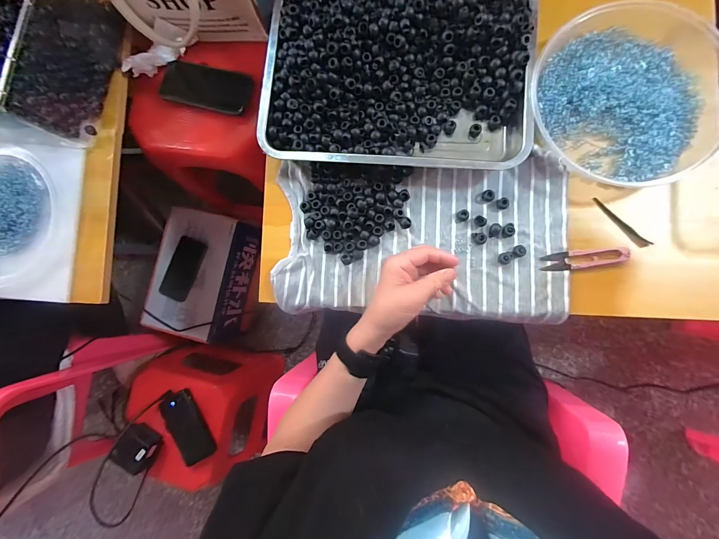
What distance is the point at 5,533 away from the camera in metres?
0.971

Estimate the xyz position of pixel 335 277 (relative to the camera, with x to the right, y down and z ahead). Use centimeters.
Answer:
(-3.3, 1.1, 43.9)

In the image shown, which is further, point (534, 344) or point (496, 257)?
point (534, 344)

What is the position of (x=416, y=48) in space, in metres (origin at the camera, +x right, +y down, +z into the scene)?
(0.074, -0.288, 0.413)

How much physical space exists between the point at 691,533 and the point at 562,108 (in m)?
1.130

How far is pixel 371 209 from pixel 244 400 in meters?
0.598

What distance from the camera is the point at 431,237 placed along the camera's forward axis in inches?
16.81

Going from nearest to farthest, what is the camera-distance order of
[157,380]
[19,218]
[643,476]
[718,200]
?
[718,200] → [19,218] → [157,380] → [643,476]

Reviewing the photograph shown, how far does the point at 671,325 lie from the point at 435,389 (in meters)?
0.836

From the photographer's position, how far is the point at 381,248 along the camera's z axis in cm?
43.2

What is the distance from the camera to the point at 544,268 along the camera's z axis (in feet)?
1.336

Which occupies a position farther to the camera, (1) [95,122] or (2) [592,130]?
(1) [95,122]

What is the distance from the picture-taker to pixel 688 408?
863 millimetres

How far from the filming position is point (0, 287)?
51.5 centimetres

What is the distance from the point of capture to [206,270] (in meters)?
0.829

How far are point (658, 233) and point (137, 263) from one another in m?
1.284

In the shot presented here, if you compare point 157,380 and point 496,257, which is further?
point 157,380

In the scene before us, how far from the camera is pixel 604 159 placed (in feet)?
1.330

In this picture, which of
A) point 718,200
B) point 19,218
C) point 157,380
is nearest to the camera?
point 718,200

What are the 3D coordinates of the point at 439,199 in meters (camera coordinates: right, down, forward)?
(0.108, -0.095, 0.429)

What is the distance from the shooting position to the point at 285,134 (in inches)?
16.77

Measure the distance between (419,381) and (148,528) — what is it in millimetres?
1090

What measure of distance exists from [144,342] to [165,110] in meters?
0.623
